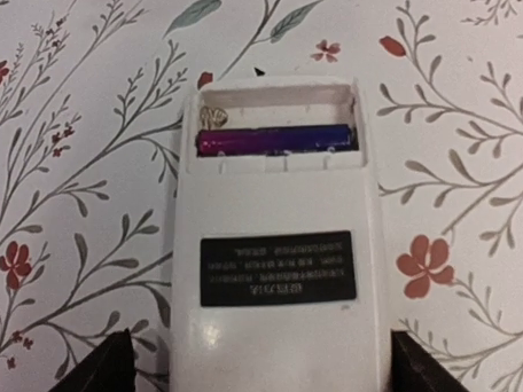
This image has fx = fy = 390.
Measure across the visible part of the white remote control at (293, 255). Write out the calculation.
Actual size ~ 5.2 cm
Edge pixels: (173, 255), (383, 255)
Size in the image = 383 - 173 = 210 px
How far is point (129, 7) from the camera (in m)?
0.155
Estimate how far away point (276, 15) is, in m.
0.146
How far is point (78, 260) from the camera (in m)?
0.112
